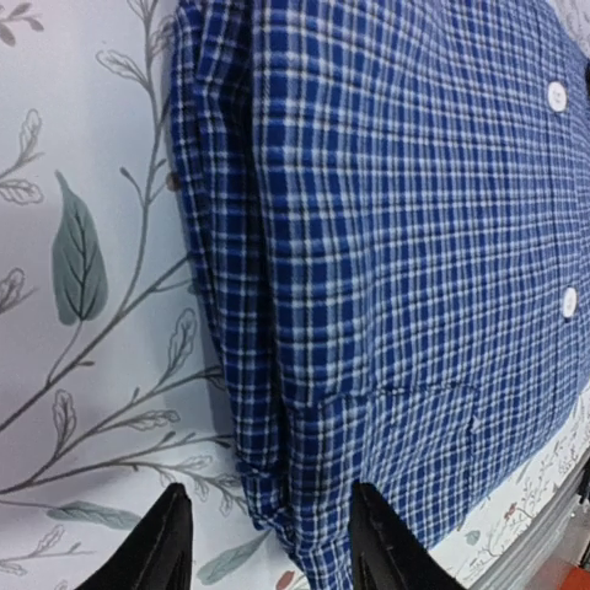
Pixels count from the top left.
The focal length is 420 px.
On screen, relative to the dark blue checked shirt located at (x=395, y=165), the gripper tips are lower.
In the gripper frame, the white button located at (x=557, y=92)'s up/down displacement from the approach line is 104 millimeters up.
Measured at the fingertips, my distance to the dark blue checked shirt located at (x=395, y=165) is 90 millimeters.
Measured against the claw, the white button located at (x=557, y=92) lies right.
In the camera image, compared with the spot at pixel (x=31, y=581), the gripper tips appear higher.
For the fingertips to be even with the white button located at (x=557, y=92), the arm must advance 97 millimeters.
